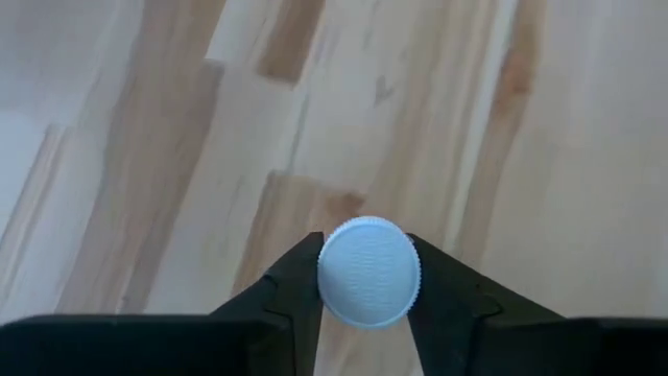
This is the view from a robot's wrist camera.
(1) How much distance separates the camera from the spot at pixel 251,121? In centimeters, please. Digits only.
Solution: 15.7
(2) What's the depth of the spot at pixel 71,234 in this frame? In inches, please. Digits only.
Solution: 5.9
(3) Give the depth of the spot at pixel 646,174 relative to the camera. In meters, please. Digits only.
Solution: 0.161
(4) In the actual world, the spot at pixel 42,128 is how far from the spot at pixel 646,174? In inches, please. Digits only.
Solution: 11.2
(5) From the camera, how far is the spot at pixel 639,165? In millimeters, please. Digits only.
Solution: 161
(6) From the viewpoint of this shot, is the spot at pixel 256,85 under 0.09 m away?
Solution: No
